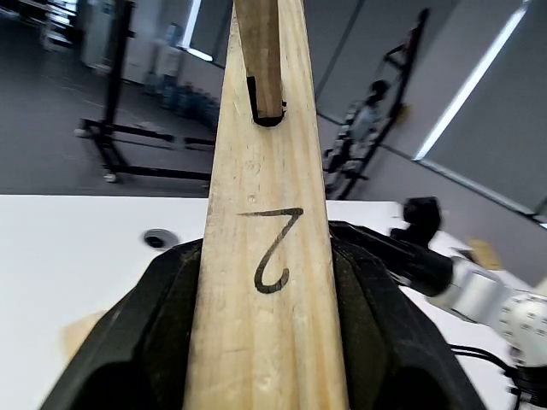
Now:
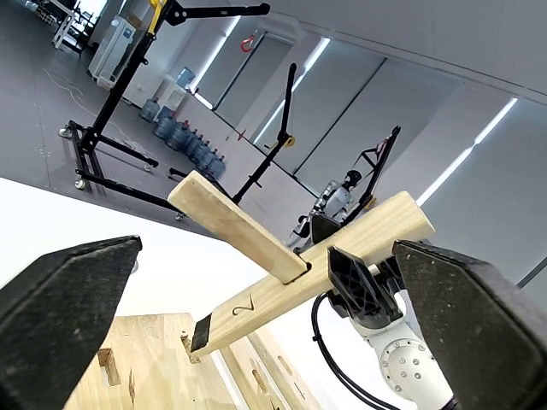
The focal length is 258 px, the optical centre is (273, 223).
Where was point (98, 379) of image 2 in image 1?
hidden
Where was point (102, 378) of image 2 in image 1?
hidden
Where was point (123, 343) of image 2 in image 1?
hidden
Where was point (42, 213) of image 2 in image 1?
[89, 216]
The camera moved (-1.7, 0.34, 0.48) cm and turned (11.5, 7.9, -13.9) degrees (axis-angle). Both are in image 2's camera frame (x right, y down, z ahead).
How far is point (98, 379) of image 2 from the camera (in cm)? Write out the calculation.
Match in image 1: hidden, so can't triangulate
Depth by eye ~ 20.8 cm
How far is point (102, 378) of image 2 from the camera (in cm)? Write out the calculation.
Match in image 1: hidden, so can't triangulate
Depth by eye ~ 21.0 cm
